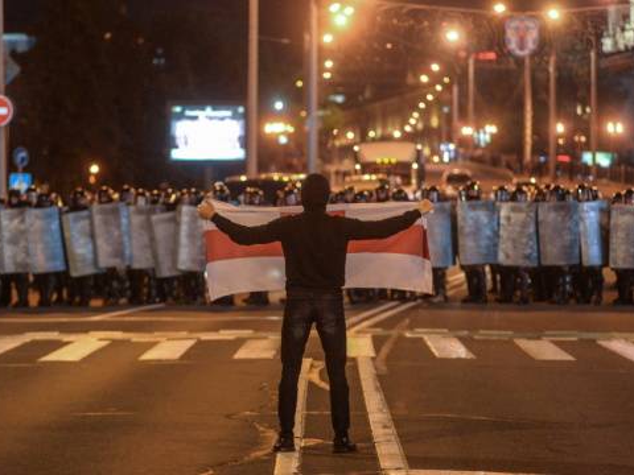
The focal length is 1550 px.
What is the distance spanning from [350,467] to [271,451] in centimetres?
94

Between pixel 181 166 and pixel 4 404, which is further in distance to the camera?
pixel 181 166

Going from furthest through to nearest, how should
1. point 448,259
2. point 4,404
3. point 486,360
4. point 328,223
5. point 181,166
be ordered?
point 181,166, point 448,259, point 486,360, point 4,404, point 328,223

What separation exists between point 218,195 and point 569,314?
21.4 ft

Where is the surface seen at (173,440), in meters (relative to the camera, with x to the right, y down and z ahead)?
(-1.11, 1.58, 12.07)

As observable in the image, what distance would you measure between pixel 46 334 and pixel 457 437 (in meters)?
11.1

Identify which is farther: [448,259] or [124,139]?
[124,139]

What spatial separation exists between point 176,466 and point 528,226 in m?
17.9

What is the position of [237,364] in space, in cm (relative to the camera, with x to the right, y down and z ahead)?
(-92, 146, 1783)

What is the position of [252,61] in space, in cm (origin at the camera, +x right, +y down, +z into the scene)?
(-183, -503, 4425)

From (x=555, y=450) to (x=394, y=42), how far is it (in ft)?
128

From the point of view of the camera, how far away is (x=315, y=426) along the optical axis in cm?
1282

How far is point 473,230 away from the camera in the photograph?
28.2 meters

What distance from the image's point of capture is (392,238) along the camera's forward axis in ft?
46.3

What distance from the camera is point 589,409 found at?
13960 mm

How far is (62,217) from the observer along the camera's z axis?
93.4ft

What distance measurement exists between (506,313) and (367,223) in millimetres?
14787

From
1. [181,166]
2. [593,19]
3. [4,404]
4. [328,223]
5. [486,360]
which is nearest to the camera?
[328,223]

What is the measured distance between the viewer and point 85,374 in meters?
17.0

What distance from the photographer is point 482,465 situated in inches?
426

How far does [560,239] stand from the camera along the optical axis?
1095 inches

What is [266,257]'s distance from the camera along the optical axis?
14094mm
